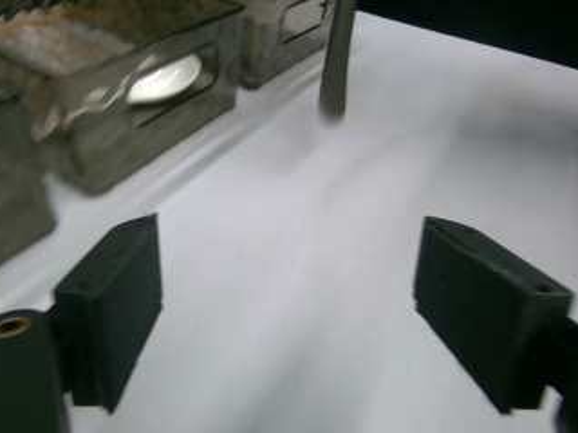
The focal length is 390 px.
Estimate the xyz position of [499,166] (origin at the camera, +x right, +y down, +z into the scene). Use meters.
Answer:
(0.160, -0.038, 0.314)

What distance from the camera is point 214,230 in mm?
222

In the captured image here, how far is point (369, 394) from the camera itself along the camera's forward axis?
0.172m

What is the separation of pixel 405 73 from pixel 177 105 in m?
0.262

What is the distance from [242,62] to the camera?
327 millimetres

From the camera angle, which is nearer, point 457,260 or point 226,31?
point 457,260

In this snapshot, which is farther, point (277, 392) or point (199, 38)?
point (199, 38)

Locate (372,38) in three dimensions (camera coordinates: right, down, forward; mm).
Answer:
(97, -208, 467)

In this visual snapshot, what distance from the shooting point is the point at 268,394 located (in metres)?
0.164

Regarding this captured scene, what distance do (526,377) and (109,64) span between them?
0.202 m

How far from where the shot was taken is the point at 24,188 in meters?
0.174

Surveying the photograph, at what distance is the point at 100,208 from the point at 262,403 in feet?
0.463

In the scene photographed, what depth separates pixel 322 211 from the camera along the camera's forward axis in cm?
24.8

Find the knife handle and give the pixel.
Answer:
[336, 62]

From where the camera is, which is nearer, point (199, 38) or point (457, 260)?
point (457, 260)

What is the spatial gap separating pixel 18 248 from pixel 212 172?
0.120m

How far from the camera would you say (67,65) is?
325 mm

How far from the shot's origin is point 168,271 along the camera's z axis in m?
0.198
